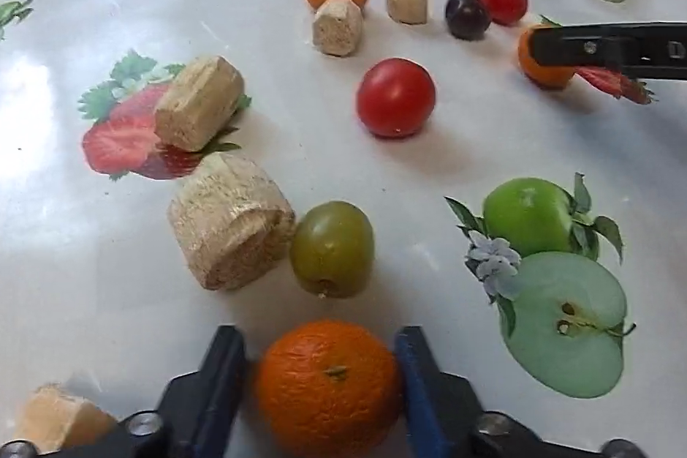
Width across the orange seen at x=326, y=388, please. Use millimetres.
34 mm
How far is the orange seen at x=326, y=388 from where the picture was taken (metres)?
0.096 m
